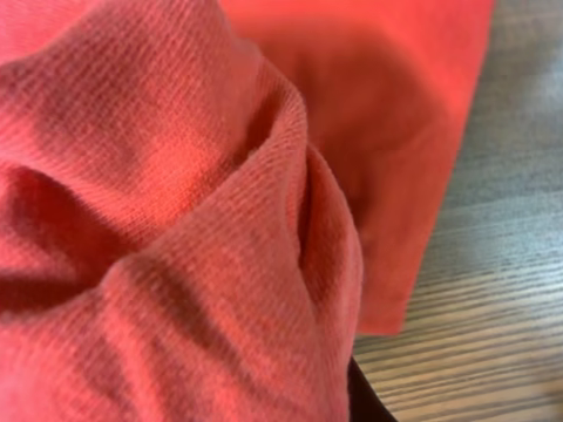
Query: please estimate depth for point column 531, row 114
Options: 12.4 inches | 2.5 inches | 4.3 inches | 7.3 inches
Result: 7.3 inches
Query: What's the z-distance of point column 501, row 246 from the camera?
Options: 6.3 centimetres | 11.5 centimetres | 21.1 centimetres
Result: 21.1 centimetres
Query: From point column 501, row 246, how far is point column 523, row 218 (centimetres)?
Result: 2.0 centimetres
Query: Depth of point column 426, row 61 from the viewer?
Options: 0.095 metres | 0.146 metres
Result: 0.146 metres
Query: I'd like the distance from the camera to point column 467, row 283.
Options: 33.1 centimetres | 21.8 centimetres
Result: 21.8 centimetres
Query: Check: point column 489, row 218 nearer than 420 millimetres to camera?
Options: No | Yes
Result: Yes
